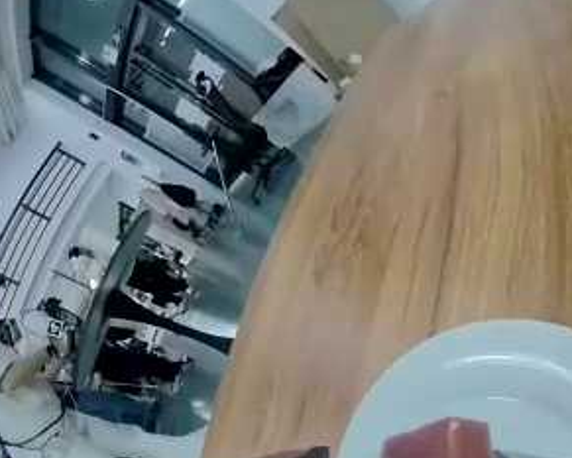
(1) Give the depth of the white plate at pixel 551,392 relative to the camera. Give it in mm.
Solution: The estimated depth of the white plate at pixel 551,392 from the camera is 63 mm.
(2) Would point 154,173 be more than 10000 mm from the camera in this shot?
Solution: no
(3) Can you tell if point 142,230 is closer to the camera than point 443,83?
Solution: no
(4) From the camera, how far is point 561,433? Give it in mm.
Solution: Relative to the camera, point 561,433 sits at a depth of 52 mm.
(5) What distance is point 435,309 from the camera at? Give it in mm.
Solution: From the lens, point 435,309 is about 141 mm away.
(6) What's the depth of point 447,315 in this frame? Give it in mm.
Solution: The camera is separated from point 447,315 by 132 mm.
